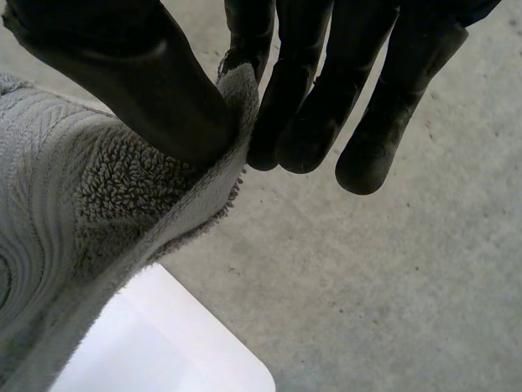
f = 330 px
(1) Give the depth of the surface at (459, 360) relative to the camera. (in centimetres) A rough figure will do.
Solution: approx. 69 cm
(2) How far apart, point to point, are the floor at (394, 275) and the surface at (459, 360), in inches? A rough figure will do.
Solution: approx. 9 in
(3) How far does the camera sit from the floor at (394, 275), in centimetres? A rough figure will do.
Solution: approx. 69 cm
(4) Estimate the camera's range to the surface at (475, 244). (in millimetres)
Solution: approx. 663 mm
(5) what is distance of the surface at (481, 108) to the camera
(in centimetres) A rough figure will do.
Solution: approx. 64 cm
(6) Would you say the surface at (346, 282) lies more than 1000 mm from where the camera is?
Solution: no
